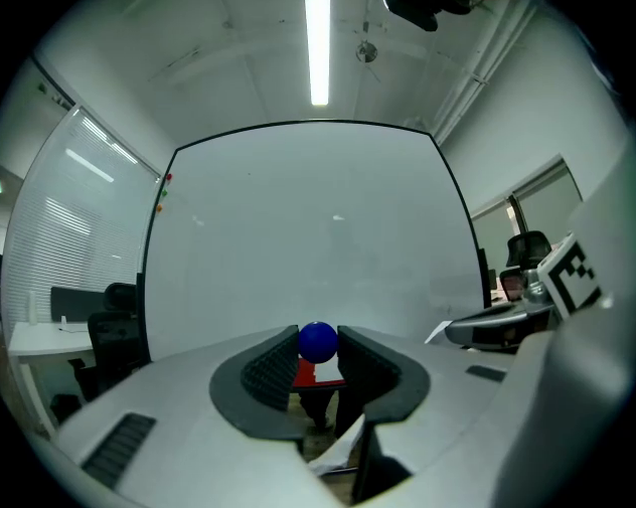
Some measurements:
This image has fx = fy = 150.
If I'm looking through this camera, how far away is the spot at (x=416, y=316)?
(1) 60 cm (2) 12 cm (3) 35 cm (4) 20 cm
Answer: 3
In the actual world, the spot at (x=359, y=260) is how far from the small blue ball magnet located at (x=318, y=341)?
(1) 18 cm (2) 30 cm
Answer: 2
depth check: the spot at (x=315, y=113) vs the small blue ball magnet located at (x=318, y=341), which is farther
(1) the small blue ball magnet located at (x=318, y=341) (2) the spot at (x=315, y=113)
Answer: 2
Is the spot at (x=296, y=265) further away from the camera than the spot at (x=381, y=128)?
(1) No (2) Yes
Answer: 1
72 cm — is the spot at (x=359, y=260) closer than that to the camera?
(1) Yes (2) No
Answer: 1
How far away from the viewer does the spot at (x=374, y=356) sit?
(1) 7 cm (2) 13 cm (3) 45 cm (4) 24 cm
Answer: 1
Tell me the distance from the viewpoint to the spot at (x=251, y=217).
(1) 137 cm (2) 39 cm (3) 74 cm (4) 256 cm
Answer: 2
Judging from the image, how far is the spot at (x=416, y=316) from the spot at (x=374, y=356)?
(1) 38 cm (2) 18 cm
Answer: 1
